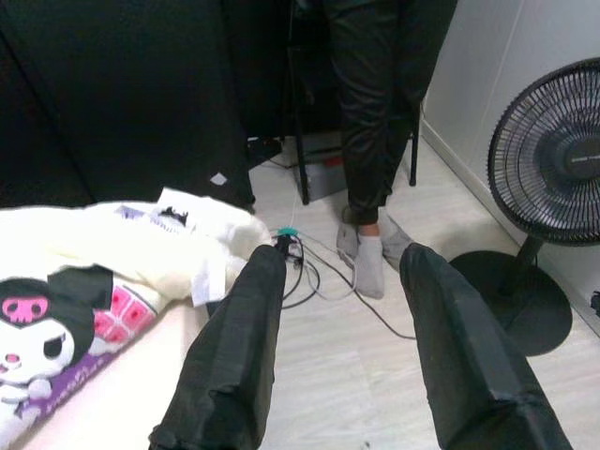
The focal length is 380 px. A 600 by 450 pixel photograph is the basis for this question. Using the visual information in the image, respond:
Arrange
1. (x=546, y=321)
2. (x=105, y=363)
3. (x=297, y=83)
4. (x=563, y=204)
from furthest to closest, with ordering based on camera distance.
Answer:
(x=297, y=83)
(x=546, y=321)
(x=563, y=204)
(x=105, y=363)

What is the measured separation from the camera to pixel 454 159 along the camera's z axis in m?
1.399

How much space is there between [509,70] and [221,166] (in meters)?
0.870

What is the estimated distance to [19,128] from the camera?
0.893 meters

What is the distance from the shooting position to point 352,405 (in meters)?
0.832

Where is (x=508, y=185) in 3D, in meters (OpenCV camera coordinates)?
(0.394, -0.077, 0.727)

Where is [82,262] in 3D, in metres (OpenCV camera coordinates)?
(-0.246, 0.041, 0.416)

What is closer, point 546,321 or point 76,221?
point 76,221

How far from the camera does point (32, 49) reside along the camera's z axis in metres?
0.801

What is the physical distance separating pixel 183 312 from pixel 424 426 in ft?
1.955

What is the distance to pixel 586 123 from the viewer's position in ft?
2.158

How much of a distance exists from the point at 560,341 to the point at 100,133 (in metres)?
1.239

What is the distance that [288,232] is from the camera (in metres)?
1.177

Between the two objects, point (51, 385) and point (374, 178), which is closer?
point (51, 385)

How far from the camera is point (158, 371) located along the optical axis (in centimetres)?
43.6

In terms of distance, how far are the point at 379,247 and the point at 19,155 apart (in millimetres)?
955

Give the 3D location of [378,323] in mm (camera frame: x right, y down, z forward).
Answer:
(190, 255, 972)

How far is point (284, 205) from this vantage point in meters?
1.294

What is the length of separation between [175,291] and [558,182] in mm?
696

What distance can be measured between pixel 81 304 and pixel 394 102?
0.800 metres

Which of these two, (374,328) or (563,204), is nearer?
(563,204)

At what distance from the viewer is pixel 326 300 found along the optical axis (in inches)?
40.37

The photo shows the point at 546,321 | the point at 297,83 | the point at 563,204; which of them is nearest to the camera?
the point at 563,204
